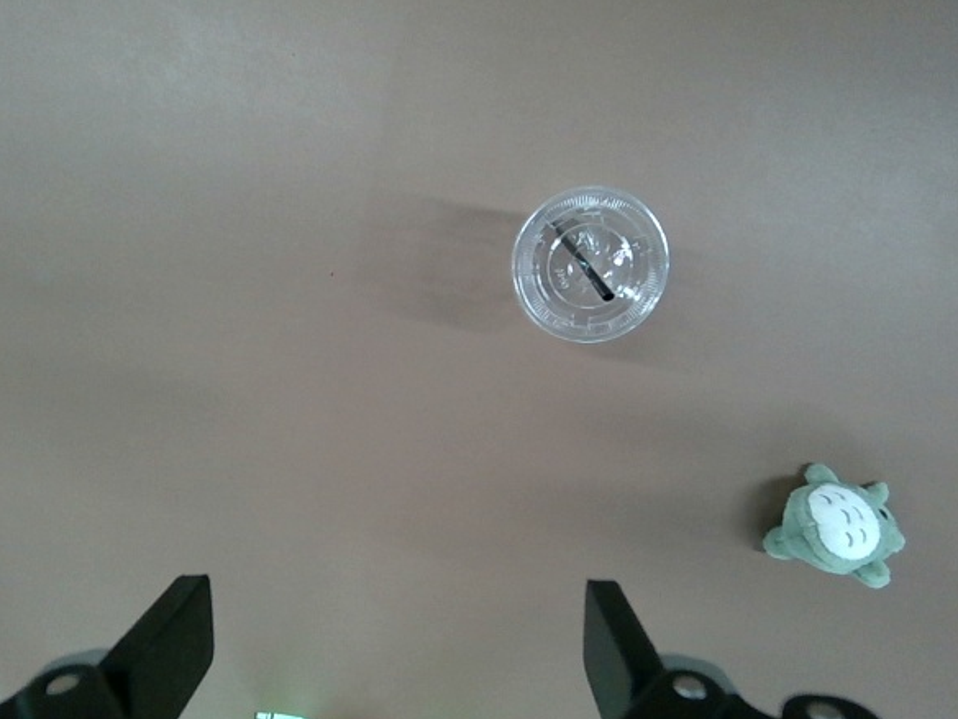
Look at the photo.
**Question:** What is the separation between the fingertips and the cup seen at [589, 266]? A rough figure will do. Write numbers in words.
**Answer:** Two hundred eighty-six millimetres.

